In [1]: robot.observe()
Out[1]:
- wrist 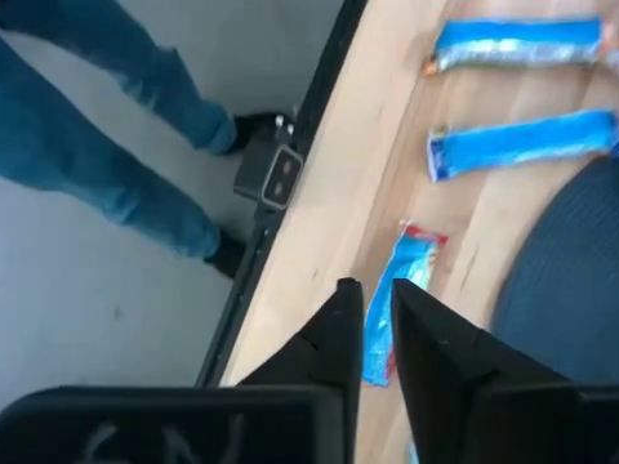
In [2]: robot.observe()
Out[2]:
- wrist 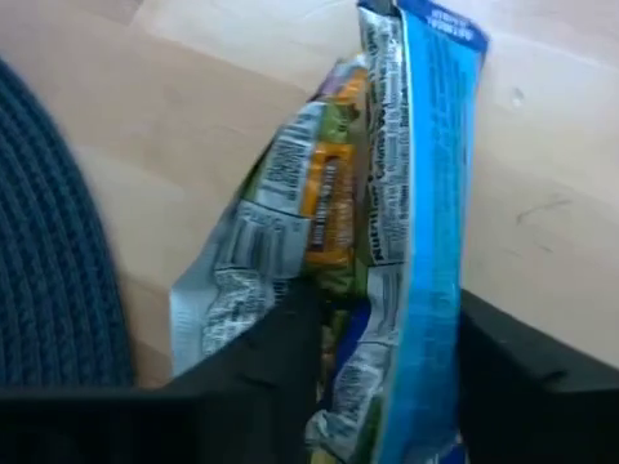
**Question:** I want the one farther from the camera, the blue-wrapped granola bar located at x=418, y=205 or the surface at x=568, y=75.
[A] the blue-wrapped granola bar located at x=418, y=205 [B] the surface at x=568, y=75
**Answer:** [B] the surface at x=568, y=75

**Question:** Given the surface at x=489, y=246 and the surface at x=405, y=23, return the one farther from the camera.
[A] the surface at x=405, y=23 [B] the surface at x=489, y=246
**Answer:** [B] the surface at x=489, y=246

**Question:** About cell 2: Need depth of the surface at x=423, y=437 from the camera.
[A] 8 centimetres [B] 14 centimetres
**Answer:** [A] 8 centimetres

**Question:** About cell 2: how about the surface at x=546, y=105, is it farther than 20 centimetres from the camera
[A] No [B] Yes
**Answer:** [A] No

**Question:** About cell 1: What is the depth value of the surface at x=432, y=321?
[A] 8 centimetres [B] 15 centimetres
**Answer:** [A] 8 centimetres

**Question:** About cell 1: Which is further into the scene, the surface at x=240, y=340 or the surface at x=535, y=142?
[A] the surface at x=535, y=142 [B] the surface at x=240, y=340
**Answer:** [B] the surface at x=240, y=340

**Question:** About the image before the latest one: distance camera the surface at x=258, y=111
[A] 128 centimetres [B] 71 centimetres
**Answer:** [A] 128 centimetres

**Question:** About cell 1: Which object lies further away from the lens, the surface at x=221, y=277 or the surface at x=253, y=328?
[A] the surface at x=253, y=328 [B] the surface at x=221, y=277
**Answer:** [B] the surface at x=221, y=277

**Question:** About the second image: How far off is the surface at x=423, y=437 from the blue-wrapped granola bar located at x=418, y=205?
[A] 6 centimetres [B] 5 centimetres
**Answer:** [B] 5 centimetres

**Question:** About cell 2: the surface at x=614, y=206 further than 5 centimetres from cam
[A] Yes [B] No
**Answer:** [A] Yes

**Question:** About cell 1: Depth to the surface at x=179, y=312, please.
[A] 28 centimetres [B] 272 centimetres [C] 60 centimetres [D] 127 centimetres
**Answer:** [D] 127 centimetres

